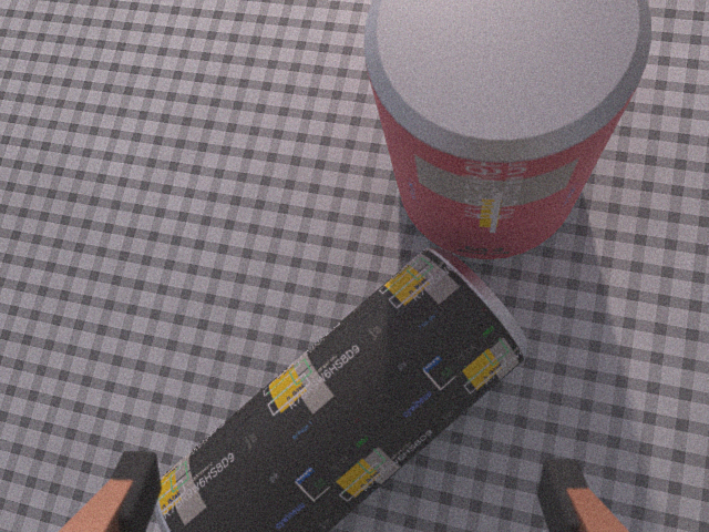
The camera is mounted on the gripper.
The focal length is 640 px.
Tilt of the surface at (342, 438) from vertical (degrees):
73
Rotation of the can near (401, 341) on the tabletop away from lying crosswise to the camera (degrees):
40
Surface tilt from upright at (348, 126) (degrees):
90
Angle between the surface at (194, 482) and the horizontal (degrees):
30
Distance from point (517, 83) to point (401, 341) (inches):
3.5
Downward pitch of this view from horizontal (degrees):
74
